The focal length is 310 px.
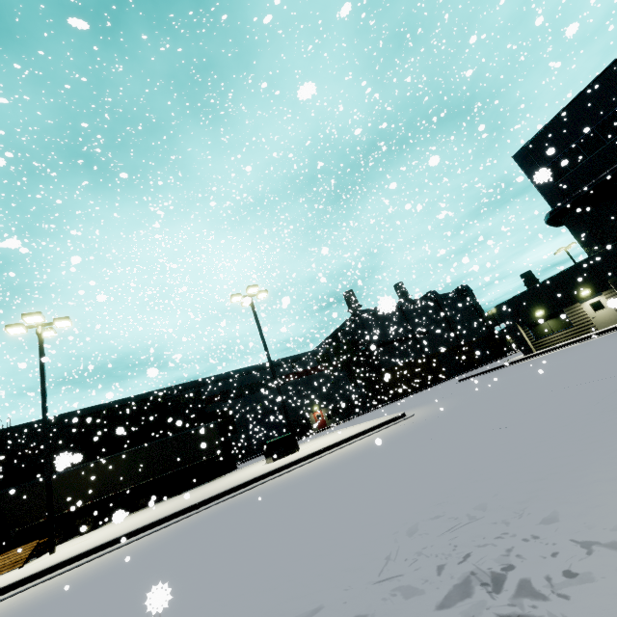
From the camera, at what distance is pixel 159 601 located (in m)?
2.34

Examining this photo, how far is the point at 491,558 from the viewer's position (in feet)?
7.23

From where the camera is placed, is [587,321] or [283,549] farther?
[587,321]

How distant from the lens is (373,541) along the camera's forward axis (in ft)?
10.4

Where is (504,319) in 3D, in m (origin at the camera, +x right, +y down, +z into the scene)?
(17.88, 1.01, 28.11)

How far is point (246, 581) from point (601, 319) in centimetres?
2909

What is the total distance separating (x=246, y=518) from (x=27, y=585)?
272 inches

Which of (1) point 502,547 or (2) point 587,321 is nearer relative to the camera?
(1) point 502,547

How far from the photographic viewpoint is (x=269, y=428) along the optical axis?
40.1 m

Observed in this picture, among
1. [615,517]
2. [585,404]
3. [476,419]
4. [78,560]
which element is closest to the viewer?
[615,517]

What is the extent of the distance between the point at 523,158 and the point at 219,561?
31.8 metres

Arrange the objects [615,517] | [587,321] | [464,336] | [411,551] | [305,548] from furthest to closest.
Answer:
1. [464,336]
2. [587,321]
3. [305,548]
4. [411,551]
5. [615,517]

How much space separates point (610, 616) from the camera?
1.46 m

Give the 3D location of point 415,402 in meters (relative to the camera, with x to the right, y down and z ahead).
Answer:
(8.75, 7.65, 25.11)

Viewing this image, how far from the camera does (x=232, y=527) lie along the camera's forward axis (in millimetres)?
6156

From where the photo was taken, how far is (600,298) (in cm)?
2227

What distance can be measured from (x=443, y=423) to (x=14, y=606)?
1096 centimetres

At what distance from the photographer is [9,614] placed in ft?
20.0

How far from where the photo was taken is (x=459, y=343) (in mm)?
60094

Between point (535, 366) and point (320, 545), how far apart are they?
56.4ft

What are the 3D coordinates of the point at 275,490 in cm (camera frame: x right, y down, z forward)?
(-94, 515, 873)

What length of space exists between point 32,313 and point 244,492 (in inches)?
496

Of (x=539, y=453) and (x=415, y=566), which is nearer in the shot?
(x=415, y=566)
